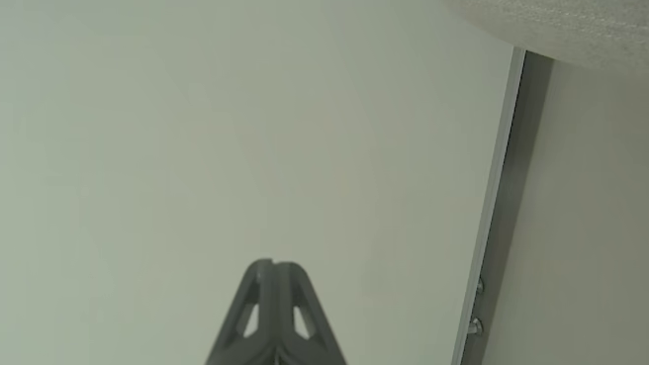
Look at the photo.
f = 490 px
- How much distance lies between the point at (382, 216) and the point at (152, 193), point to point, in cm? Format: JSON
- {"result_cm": 38.9}
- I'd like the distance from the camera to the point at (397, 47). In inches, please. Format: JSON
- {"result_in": 29.7}
